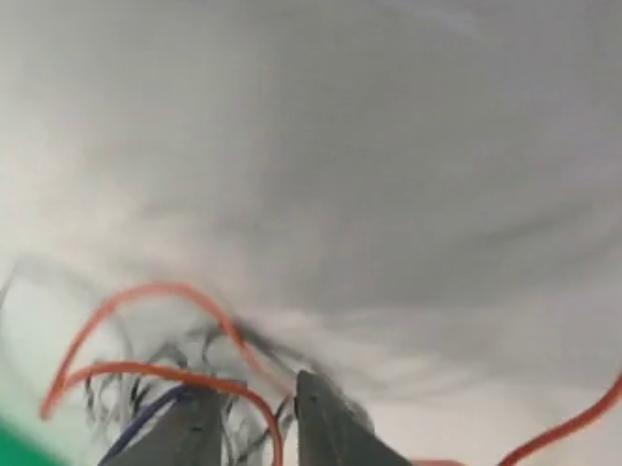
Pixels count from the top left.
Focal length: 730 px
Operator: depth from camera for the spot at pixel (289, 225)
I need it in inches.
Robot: about 5.3 inches
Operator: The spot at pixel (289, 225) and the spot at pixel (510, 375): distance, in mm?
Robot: about 53 millimetres
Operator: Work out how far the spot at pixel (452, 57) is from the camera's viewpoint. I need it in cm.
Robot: about 9.4 centimetres
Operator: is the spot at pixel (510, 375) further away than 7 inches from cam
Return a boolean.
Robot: false
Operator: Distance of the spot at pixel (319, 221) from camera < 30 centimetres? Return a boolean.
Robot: true
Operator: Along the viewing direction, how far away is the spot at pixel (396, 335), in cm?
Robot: about 15.1 centimetres
